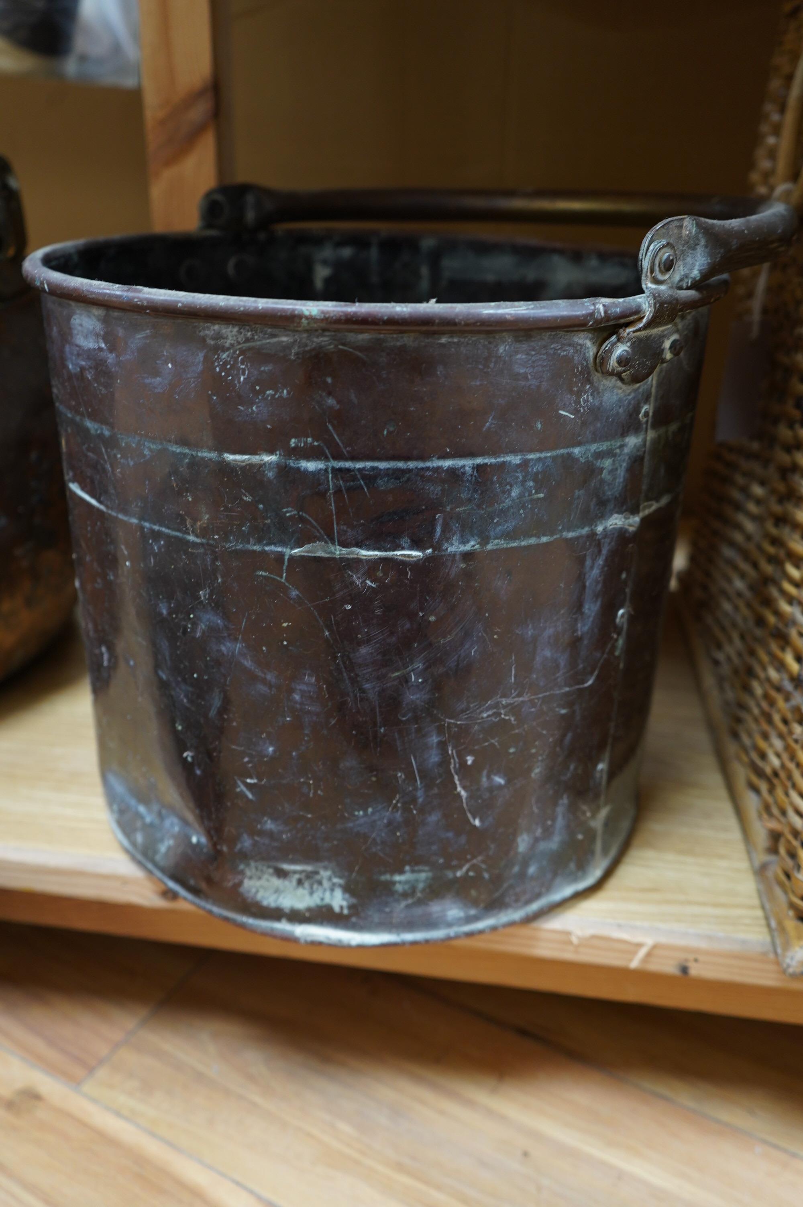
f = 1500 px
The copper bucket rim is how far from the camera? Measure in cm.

56.9 centimetres

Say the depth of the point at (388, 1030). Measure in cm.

81.0 centimetres

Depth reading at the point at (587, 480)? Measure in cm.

62.6 centimetres

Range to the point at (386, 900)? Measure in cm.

68.6 centimetres

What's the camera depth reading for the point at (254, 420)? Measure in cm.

60.2 centimetres

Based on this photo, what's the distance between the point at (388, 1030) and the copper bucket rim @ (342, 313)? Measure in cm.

41.8 centimetres

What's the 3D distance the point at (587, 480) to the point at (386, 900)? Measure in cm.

21.4 centimetres

